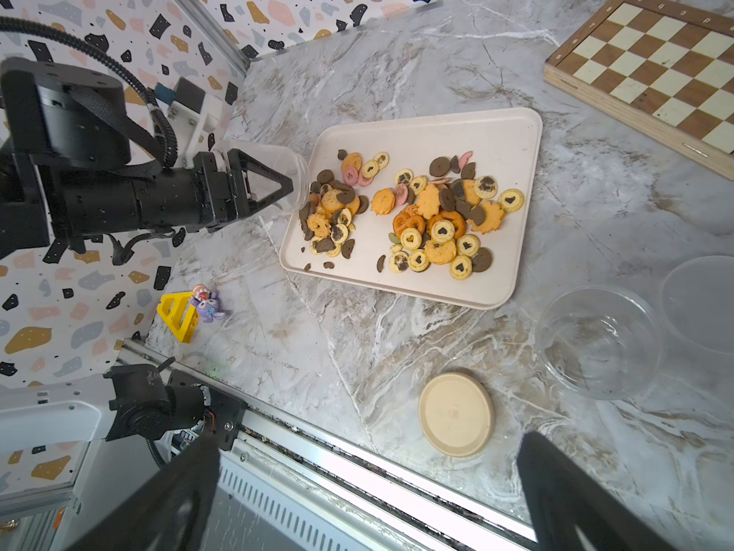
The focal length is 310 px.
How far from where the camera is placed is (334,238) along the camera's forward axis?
495 mm

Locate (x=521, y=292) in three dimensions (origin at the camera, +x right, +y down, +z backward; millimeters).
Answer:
(182, 18, -362)

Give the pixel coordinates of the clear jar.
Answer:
(300, 188)

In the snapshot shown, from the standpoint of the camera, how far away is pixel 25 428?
0.340 metres

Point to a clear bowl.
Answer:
[602, 342]

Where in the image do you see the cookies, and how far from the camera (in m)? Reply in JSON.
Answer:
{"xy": [442, 215], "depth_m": 0.420}

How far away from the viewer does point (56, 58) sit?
56.5cm

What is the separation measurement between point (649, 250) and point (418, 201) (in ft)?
0.857

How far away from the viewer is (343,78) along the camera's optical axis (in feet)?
2.045

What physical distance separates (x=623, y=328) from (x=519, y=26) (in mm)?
439

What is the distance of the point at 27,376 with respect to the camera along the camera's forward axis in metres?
0.581

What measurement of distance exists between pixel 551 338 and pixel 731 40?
13.35 inches

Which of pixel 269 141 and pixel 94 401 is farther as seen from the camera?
pixel 269 141

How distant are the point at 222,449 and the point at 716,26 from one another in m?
0.794

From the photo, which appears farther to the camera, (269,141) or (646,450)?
(269,141)

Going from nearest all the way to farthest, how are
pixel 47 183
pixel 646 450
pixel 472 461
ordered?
1. pixel 47 183
2. pixel 646 450
3. pixel 472 461

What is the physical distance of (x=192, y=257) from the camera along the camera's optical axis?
2.227ft

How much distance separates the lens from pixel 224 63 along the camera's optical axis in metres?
0.823

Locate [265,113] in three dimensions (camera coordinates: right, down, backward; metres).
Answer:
(-0.233, -0.348, -0.711)

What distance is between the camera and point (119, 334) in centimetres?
69.7

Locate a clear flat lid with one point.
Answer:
[728, 305]
